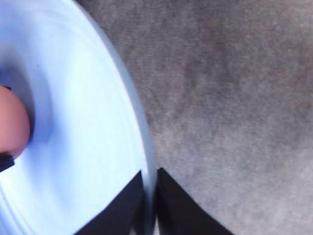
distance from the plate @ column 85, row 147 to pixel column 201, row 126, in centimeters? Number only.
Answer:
8.7
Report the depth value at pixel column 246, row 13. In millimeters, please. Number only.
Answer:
186
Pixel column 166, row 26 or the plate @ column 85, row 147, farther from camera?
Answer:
pixel column 166, row 26
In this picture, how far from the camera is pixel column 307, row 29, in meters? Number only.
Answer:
0.165
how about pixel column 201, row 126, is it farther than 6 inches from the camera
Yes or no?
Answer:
yes
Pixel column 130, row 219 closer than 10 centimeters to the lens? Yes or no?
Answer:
yes
